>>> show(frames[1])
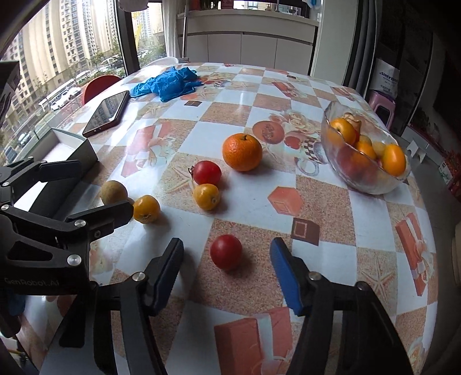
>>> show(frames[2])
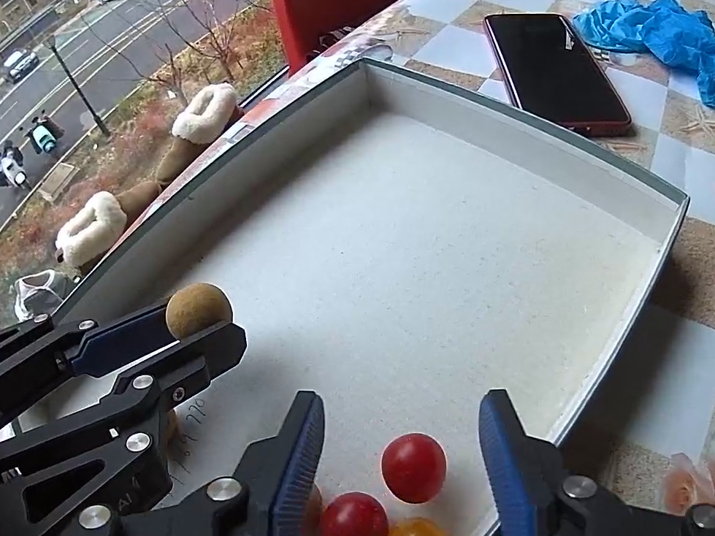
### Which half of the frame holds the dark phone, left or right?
Right

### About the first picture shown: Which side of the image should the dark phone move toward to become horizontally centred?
Right

